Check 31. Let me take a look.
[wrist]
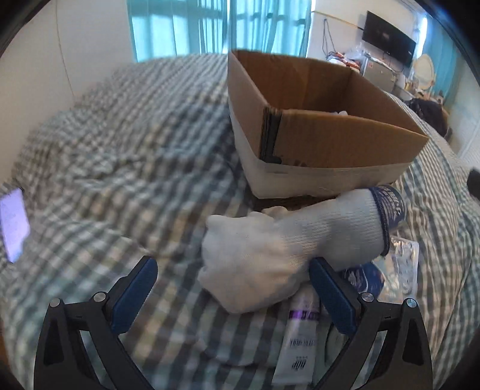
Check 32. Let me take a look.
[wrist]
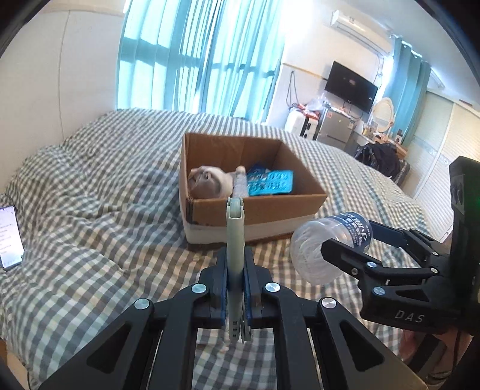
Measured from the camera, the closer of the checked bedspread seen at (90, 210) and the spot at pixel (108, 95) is the checked bedspread seen at (90, 210).
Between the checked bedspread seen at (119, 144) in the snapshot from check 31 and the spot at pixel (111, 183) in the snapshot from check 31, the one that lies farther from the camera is the checked bedspread seen at (119, 144) in the snapshot from check 31.
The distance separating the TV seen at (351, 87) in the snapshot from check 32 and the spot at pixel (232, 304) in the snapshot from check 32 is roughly 2565 mm.
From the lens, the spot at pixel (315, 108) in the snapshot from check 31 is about 272 mm away.
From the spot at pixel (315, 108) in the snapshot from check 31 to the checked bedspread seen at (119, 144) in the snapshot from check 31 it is 340 mm.
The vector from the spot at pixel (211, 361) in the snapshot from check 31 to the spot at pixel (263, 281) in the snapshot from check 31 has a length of 75 mm.
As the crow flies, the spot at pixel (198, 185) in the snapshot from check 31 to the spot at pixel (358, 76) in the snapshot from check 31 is 309 mm.
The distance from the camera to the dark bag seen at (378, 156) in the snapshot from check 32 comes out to 1104 mm.
